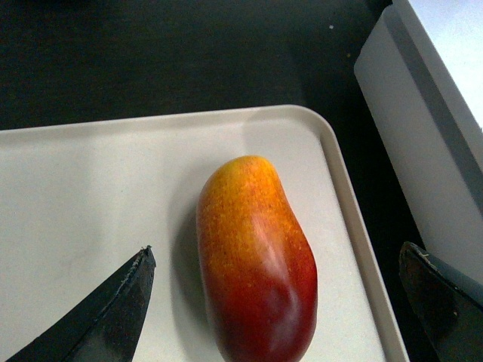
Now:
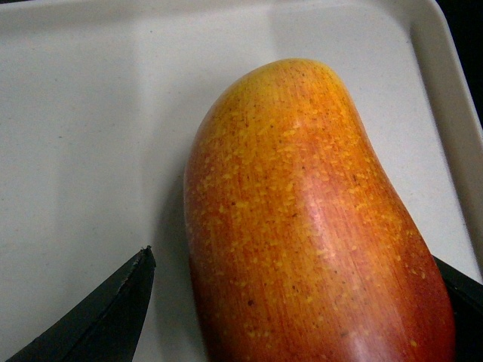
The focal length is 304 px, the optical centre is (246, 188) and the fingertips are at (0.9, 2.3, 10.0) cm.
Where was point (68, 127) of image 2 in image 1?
[127, 185]
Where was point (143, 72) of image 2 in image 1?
[171, 156]
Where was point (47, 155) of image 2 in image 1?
[113, 200]
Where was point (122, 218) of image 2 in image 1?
[155, 235]
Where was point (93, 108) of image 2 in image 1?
[142, 175]
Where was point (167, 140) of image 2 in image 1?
[183, 193]
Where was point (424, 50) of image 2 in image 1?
[327, 148]
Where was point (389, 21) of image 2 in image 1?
[308, 133]
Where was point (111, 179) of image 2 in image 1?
[150, 214]
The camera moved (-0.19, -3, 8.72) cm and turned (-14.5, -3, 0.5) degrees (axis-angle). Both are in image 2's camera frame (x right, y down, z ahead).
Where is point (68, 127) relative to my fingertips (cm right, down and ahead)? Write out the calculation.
In image 1: (127, 185)
Lens distortion: small
Without the rotation = (127, 185) rotated by (14.5, 3, -0.5) degrees = (141, 108)
Disparity in x = 141 - 68 = 73 px
Pixels from centre = 141 - 246 = -105 px
Depth = (focal length · move right - pixels from centre · move ahead) / disparity = (304 · (-0.19) - (-105) · 8.72) / 73 = (-57.76 - (-915.6)) / 73 = 857.84 / 73 = 11.8 cm
Right of the camera = (x - centre x) · depth / focal length = (68 - 246) · 11.8 / 304 = -6.9 cm
Down from the camera = (y - centre y) · depth / focal length = (127 - 188) · 11.8 / 304 = -2.4 cm
From the fingertips = (right, down, depth) - fingertips = (-6.9, -2.4, 11.8) - (0.9, 2.3, 10.0) = (-7.8, -4.7, 1.8) cm
Between the fingers? no
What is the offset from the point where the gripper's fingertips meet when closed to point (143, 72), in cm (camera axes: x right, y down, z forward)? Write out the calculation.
In image 1: (171, 156)
Lens distortion: small
Without the rotation = (171, 156) rotated by (14.5, 3, -0.5) degrees = (183, 76)
Disparity in x = 183 - 143 = 40 px
Pixels from centre = 183 - 246 = -63 px
Depth = (focal length · move right - pixels from centre · move ahead) / disparity = (304 · (-0.19) - (-63) · 8.72) / 40 = (-57.76 - (-549.36)) / 40 = 491.6 / 40 = 12.3 cm
Right of the camera = (x - centre x) · depth / focal length = (143 - 246) · 12.3 / 304 = -4.2 cm
Down from the camera = (y - centre y) · depth / focal length = (72 - 188) · 12.3 / 304 = -4.7 cm
From the fingertips = (right, down, depth) - fingertips = (-4.2, -4.7, 12.3) - (0.9, 2.3, 10.0) = (-5.1, -7.0, 2.3) cm
Between the fingers? no
